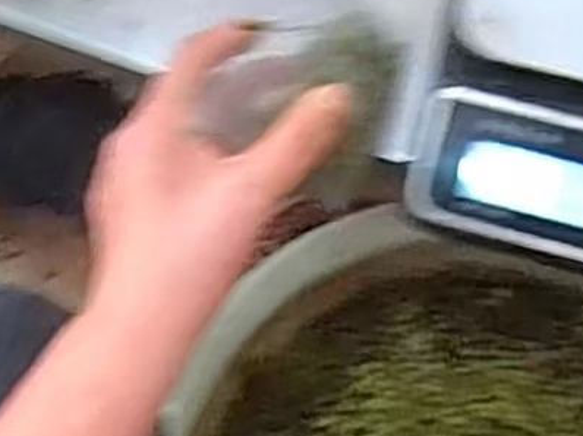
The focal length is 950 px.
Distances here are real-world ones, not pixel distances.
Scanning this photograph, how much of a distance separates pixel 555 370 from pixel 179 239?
0.911ft

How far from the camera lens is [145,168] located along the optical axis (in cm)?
36.4

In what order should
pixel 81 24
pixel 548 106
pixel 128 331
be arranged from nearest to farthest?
pixel 128 331 < pixel 548 106 < pixel 81 24

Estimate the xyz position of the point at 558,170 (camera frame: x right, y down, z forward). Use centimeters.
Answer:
(11.8, -2.1, 42.0)

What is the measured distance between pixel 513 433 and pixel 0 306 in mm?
276

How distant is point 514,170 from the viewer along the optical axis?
42.3 centimetres

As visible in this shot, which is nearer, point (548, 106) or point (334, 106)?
point (334, 106)

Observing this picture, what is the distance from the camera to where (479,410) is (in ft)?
1.73

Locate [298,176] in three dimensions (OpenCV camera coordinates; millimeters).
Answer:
(3, -16, 365)

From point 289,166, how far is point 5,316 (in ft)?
0.51

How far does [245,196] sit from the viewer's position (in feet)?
1.18

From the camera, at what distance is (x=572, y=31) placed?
1.382ft

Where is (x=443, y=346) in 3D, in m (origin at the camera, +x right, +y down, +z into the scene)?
(0.086, 0.072, 0.547)

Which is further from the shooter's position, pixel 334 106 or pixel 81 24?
pixel 81 24

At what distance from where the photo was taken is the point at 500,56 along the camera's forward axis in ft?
1.37

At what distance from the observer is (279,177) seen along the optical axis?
0.36 meters

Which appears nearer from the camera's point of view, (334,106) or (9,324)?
(334,106)

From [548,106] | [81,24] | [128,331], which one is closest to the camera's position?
[128,331]

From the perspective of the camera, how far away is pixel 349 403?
0.54m

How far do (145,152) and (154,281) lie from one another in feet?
0.17

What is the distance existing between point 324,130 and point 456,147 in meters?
0.09

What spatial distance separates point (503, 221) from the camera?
0.43 metres

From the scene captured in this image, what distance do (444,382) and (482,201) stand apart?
0.15 metres
